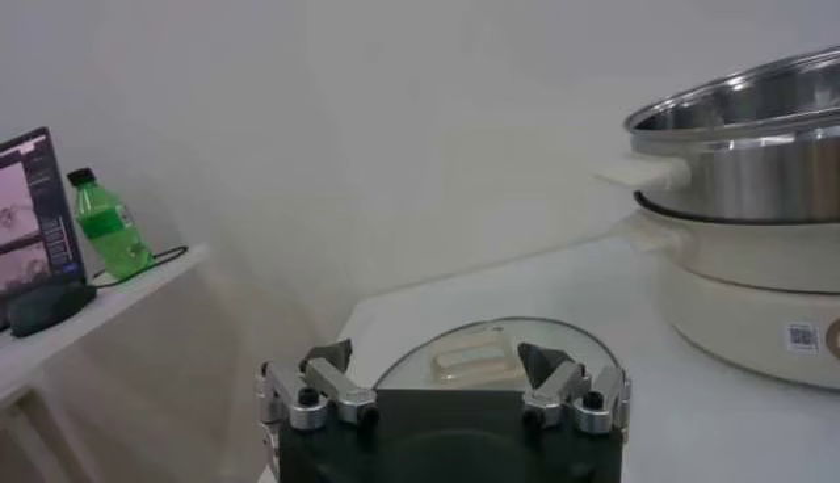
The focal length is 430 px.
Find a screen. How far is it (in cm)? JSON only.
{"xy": [26, 210], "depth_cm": 69.9}
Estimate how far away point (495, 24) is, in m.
0.632
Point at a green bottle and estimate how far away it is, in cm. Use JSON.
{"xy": [106, 223], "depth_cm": 61.8}
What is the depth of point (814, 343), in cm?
31.9
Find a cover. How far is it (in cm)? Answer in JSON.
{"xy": [498, 352], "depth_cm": 43.6}
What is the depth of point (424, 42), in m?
0.655
